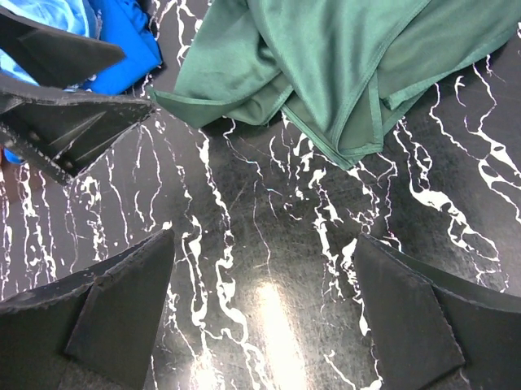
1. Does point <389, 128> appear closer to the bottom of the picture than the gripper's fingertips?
no
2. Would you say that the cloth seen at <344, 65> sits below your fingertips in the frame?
no
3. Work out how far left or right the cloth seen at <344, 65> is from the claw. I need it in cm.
7.5 right
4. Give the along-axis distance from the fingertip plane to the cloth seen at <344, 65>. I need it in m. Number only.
0.193
